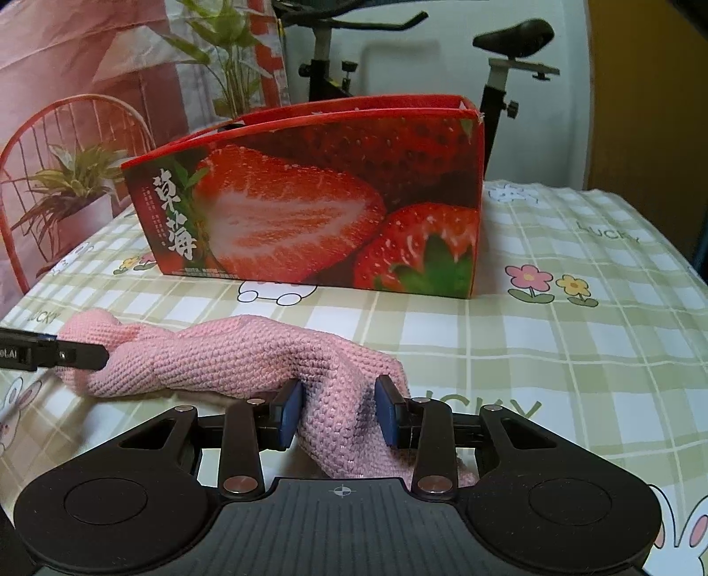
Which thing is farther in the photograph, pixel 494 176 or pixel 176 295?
pixel 494 176

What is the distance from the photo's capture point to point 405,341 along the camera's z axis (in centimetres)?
20.1

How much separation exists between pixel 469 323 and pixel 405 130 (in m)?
0.126

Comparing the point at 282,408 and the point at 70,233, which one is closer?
the point at 282,408

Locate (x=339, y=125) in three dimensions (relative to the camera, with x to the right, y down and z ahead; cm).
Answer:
(0.0, -10.8, 17.2)

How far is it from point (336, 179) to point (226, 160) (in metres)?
0.084

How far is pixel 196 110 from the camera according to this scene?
68.4 centimetres

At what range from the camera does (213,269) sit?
287mm

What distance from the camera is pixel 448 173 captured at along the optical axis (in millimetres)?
172

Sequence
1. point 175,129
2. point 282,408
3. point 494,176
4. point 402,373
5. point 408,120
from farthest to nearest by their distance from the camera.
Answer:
point 494,176 > point 175,129 > point 408,120 > point 402,373 > point 282,408

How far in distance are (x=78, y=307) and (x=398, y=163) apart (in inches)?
14.78

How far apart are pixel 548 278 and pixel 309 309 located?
7.60 inches

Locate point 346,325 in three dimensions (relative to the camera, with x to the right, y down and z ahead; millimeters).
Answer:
(4, 11, 222)

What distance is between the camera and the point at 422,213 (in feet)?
0.637

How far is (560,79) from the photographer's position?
72.9 centimetres

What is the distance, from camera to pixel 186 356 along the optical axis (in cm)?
16.2

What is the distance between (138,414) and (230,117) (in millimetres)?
875

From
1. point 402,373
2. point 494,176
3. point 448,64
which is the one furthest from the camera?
point 494,176

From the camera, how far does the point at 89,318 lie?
20.5 centimetres

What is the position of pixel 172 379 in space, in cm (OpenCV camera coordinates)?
(-9.8, 4.1, 17.3)

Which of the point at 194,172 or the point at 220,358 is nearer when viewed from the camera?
the point at 220,358

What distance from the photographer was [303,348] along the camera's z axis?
0.438 ft

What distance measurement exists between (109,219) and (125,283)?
0.415 m
